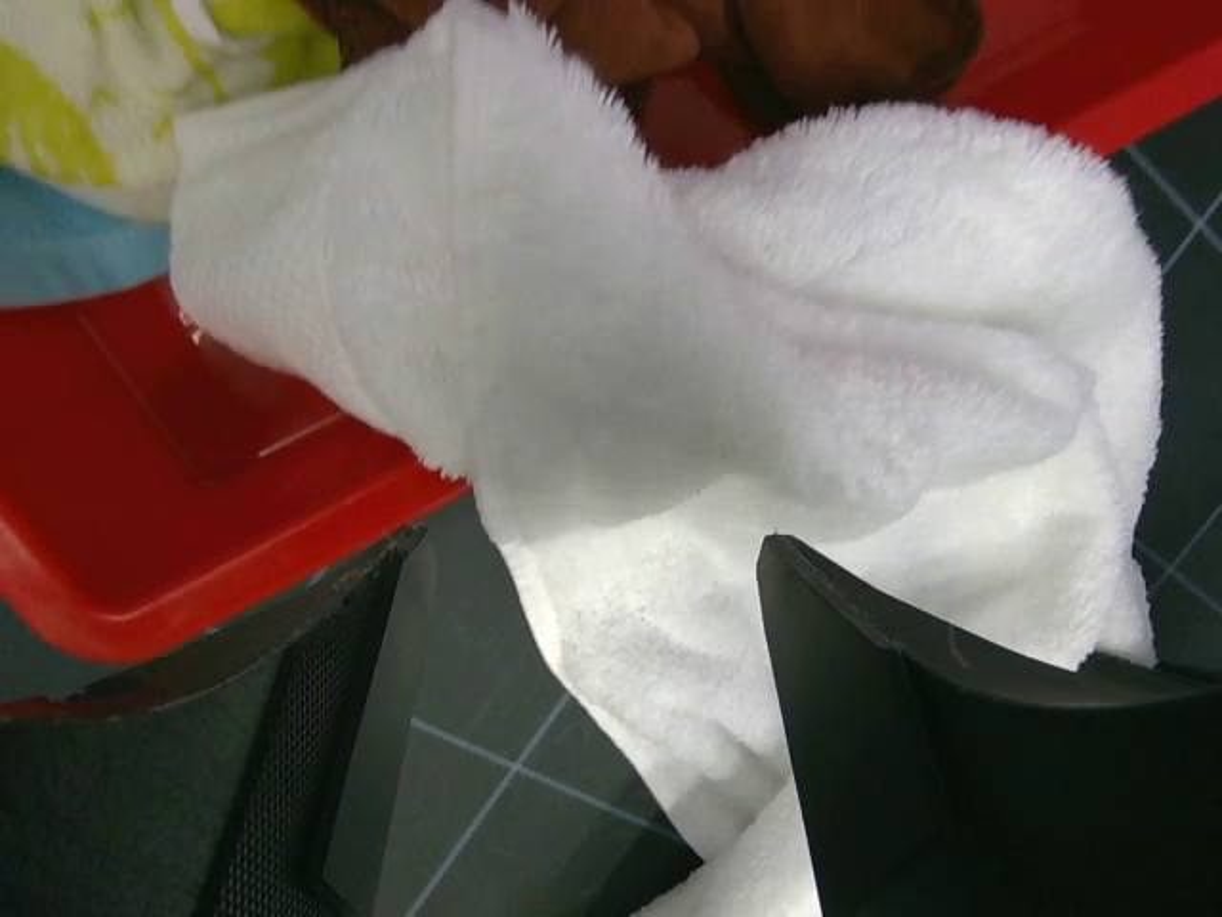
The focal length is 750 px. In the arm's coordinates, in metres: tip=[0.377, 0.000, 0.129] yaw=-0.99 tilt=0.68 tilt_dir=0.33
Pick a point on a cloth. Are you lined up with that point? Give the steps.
Cloth: at (100, 75)
Going straight down, the gripper lands at: (575, 518)
Offset right in the image: about -0.107 m
Offset up in the image: about 0.101 m
Image right, in the arm's axes = (cos(yaw), sin(yaw)) = (cos(-0.99), sin(-0.99)) = (0.549, -0.836)
Image up, in the arm's axes = (-sin(yaw), cos(yaw)) = (0.836, 0.549)
Move = offset right * image right + offset up * image up = -0.107 * (0.549, -0.836) + 0.101 * (0.836, 0.549) = (0.026, 0.145) m
New position = tip + move = (0.377, 0.000) + (0.026, 0.145) = (0.403, 0.145) m
Distance to move = sqrt(0.026^2 + 0.145^2) = 0.147 m
Lined up (within 0.02 m)? 0.147 >= 0.02, so no
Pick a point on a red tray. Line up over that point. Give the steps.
Red tray: at (180, 482)
Going straight down, the gripper lands at: (575, 518)
Offset right in the image: about -0.107 m
Offset up in the image: about -0.005 m (as if seen from straight overhead; perspective puts the point's pixel above the landing spot)
Image right, in the arm's axes = (cos(yaw), sin(yaw)) = (cos(-0.99), sin(-0.99)) = (0.549, -0.836)
Image up, in the arm's axes = (-sin(yaw), cos(yaw)) = (0.836, 0.549)
Move = offset right * image right + offset up * image up = -0.107 * (0.549, -0.836) + (-0.005) * (0.836, 0.549) = (-0.063, 0.087) m
New position = tip + move = (0.377, 0.000) + (-0.063, 0.087) = (0.314, 0.087) m
Distance to move = sqrt((-0.063)^2 + 0.087^2) = 0.107 m
Lined up before moving (within 0.02 m)? 0.107 >= 0.02, so no
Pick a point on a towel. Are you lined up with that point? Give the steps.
Towel: at (867, 339)
Going straight down, the gripper lands at: (575, 518)
Offset right in the image: about 0.063 m
Offset up in the image: about 0.041 m
Image right, in the arm's axes = (cos(yaw), sin(yaw)) = (cos(-0.99), sin(-0.99)) = (0.549, -0.836)
Image up, in the arm's axes = (-sin(yaw), cos(yaw)) = (0.836, 0.549)
Move = offset right * image right + offset up * image up = 0.063 * (0.549, -0.836) + 0.041 * (0.836, 0.549) = (0.069, -0.030) m
New position = tip + move = (0.377, 0.000) + (0.069, -0.030) = (0.446, -0.030) m
Distance to move = sqrt(0.069^2 + (-0.030)^2) = 0.075 m
Lined up (within 0.02 m)? 0.075 >= 0.02, so no
